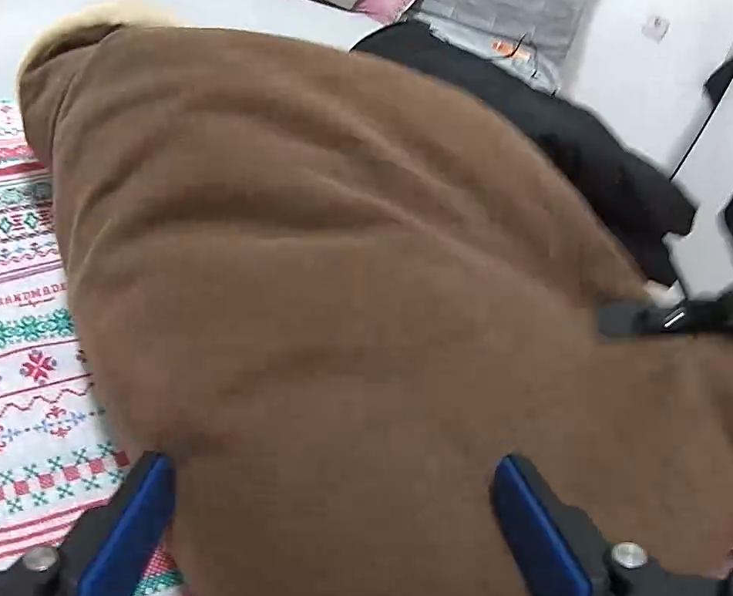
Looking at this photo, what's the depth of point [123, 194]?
13.8 centimeters.
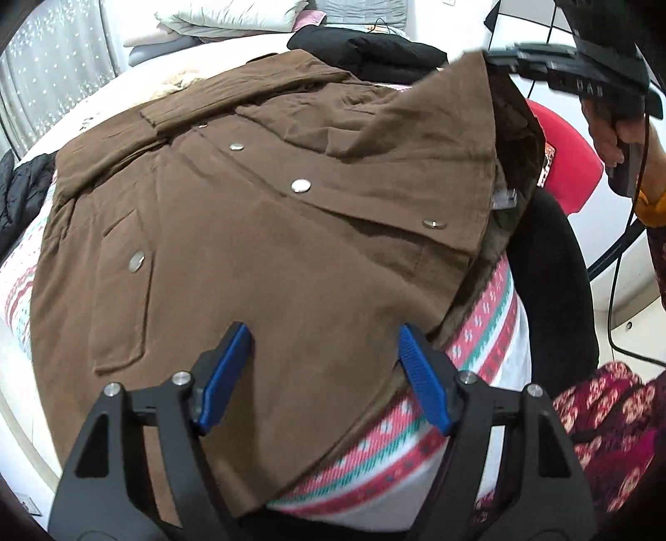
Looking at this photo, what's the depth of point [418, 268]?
14.7 centimeters.
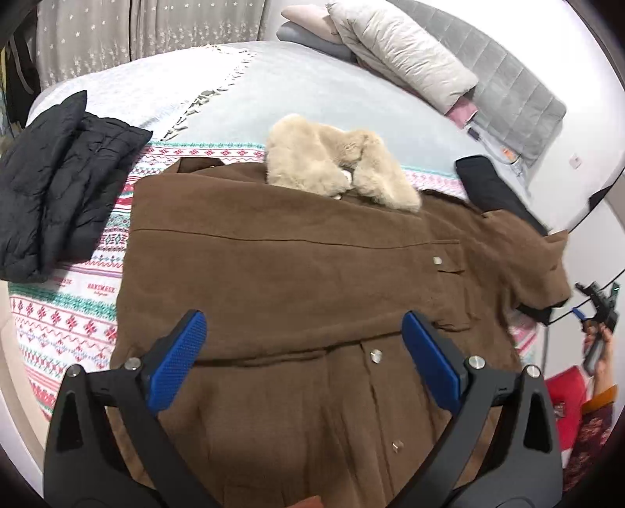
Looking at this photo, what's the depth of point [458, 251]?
32.4 centimeters.
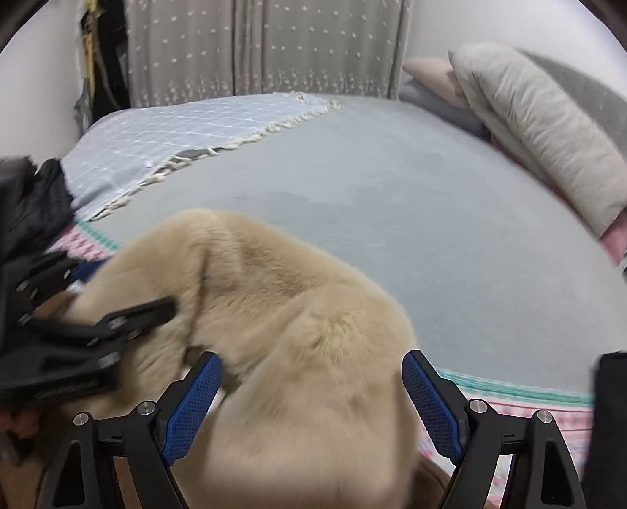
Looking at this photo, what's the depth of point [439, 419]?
7.0 centimeters.
